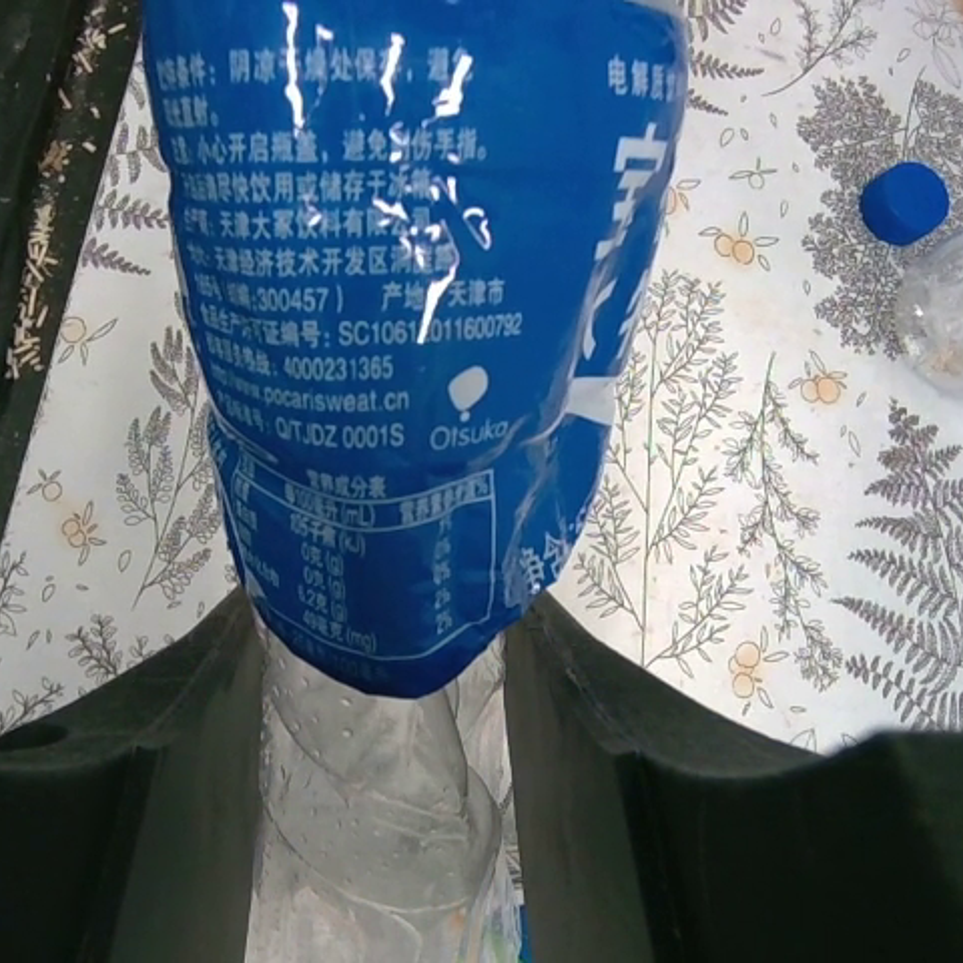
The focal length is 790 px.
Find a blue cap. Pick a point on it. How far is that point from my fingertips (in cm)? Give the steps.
Where the fingertips would meet: at (392, 592), depth ≈ 14.9 cm
Blue cap: at (905, 201), depth ≈ 30.0 cm
Ahead = object depth − fingertip depth = 30.0 − 14.9 = 15.1 cm
Right of the fingertips ≈ 19.6 cm
Down from the fingertips ≈ -13.0 cm
Total distance = √(ahead² + right² + down²) = √(15.1² + 19.6² + (-13.0)²) = 27.9 cm
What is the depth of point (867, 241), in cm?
30.8
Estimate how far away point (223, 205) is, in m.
0.066
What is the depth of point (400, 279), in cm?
6.5
